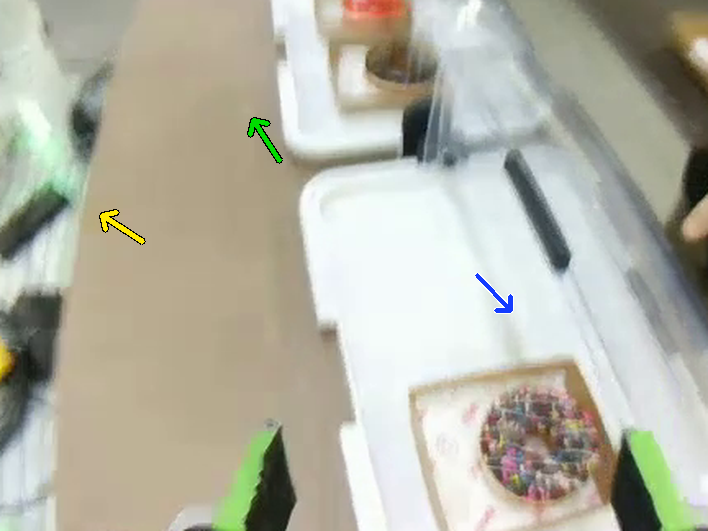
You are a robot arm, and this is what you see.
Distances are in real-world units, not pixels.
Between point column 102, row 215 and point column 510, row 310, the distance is 45 cm.
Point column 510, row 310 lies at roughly 52 cm from the camera.
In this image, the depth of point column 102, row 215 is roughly 63 cm.
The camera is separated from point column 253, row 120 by 71 cm.
